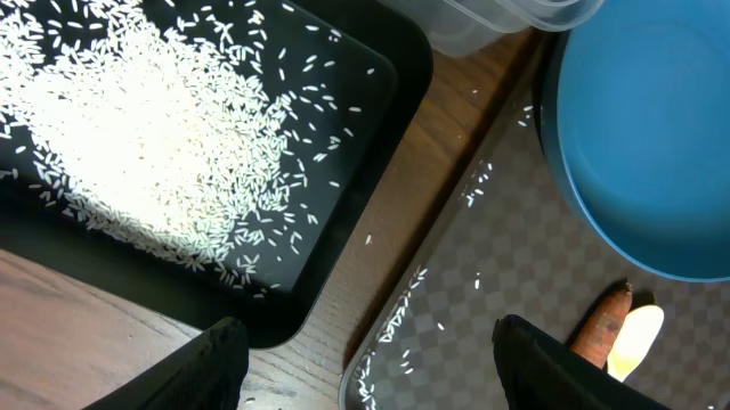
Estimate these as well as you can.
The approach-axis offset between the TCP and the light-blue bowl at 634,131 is 0.170 meters.
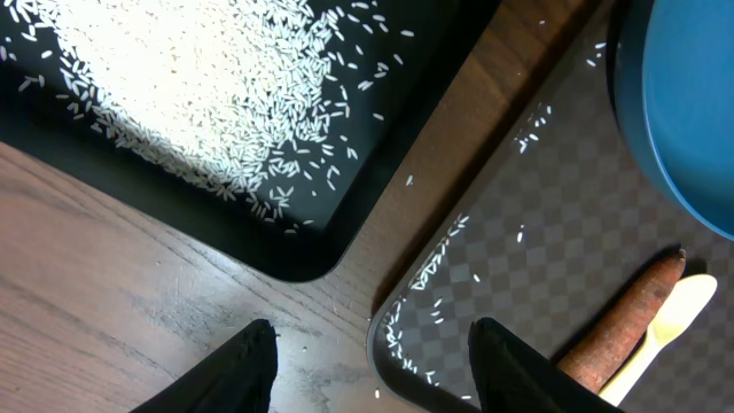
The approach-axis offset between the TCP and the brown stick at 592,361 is 0.095 meters.
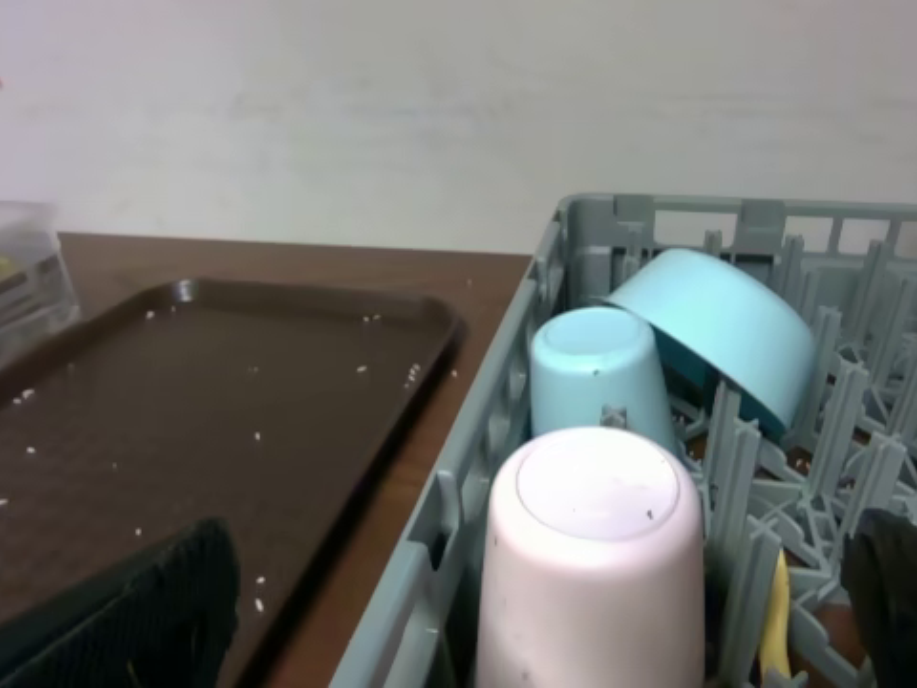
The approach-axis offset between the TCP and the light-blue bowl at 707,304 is 0.201 meters.
